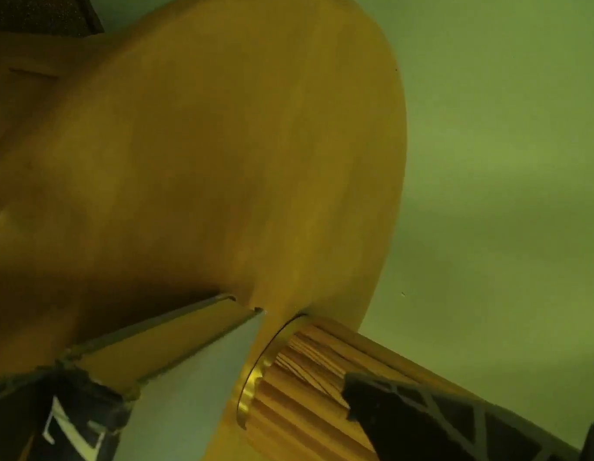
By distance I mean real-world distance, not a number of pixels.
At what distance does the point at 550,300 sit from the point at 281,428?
49.7 centimetres

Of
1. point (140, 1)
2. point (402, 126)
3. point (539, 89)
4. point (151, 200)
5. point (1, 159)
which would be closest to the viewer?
point (1, 159)

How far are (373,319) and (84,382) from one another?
2.967 ft

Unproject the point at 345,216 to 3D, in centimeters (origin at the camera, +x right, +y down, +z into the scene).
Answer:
(3.9, -1.1, 33.9)

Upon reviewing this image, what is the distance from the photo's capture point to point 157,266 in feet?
0.570

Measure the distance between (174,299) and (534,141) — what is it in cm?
42.7

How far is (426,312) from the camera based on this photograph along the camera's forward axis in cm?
81.8

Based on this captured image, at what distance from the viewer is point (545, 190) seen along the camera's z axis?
49.7 centimetres

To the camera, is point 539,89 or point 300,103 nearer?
point 300,103

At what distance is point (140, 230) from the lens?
15.8 cm

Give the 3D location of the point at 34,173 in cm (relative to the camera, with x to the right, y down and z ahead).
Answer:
(-7.6, -1.8, 11.2)

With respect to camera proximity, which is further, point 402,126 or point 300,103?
point 402,126

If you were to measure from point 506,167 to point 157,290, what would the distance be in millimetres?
453

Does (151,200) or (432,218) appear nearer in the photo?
(151,200)

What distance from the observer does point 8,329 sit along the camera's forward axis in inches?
4.68

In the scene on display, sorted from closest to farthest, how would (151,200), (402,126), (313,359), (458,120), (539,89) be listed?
(151,200) → (313,359) → (402,126) → (539,89) → (458,120)

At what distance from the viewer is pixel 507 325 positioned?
712mm

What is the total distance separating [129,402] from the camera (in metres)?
0.087

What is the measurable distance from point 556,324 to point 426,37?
0.461 m

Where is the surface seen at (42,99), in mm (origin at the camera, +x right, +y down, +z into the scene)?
(-76, -42, 118)

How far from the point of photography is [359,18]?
0.819ft

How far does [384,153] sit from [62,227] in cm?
28.3

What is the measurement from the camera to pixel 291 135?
231 mm
